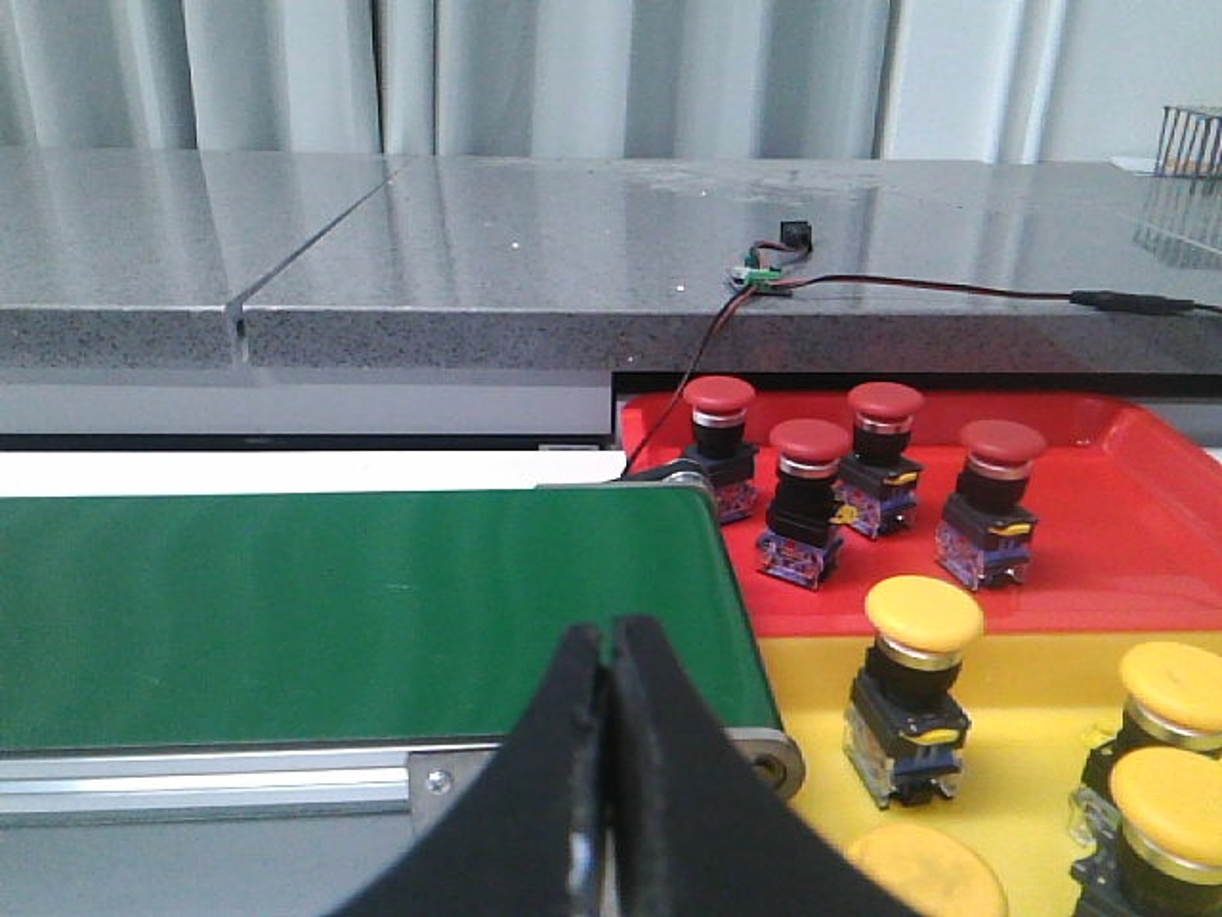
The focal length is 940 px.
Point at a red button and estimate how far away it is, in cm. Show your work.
Pixel: (711, 392)
Edge pixels: (684, 394), (753, 394)
Span in the image = 753 - 684 = 69 px
Actual span ~ 3.5 cm
Depth = focal length * actual span / span in the image = 940 * 3.5 / 69 = 47.7 cm
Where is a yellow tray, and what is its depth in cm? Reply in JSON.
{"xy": [1041, 696], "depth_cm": 38.1}
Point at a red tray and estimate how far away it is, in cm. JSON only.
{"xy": [1121, 495], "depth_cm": 54.8}
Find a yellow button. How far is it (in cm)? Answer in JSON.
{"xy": [923, 612], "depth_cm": 31.3}
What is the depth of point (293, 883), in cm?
29.7
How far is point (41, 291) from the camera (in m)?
0.57
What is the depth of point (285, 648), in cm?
30.9
